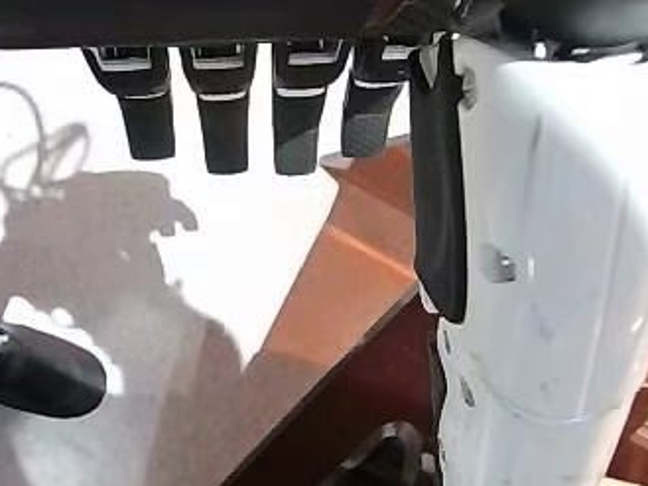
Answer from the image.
Work out which of the point at 95,150 and the point at 394,278 is closer to the camera. Use a full sentence.

Between the point at 95,150 and the point at 394,278, the one more in the foreground is the point at 95,150.

Give an estimate of the distance between the point at 363,414 and the point at 26,437. Use a full sentence.

The estimated distance from the point at 26,437 to the point at 363,414 is 29.0cm.

What's the camera's distance to the point at 26,437? Tell me briefly.

From the lens, the point at 26,437 is about 51.3cm away.

Guess how far the point at 363,414 is from the lens. Tell me briefly.

Measured from the camera, the point at 363,414 is 42.1cm away.

In this picture, how far from the camera is the point at 182,276? Tell me briefly.

The depth of the point at 182,276 is 58.4cm.

Camera-to-point at 260,337 range? Use a full sentence.

In this image, the depth of the point at 260,337 is roughly 60.8cm.

